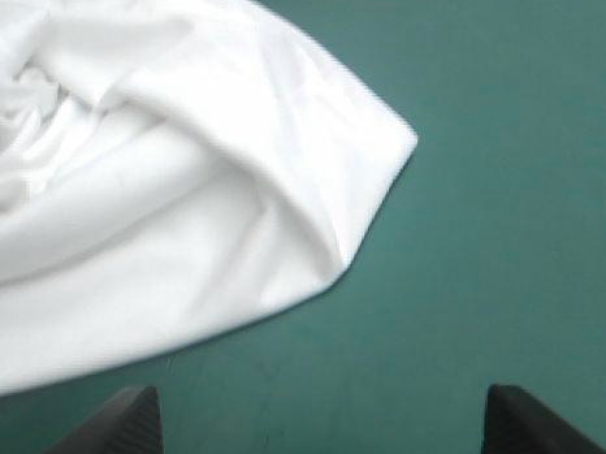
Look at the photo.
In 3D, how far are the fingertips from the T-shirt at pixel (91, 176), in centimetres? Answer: 17.6cm, roughly.
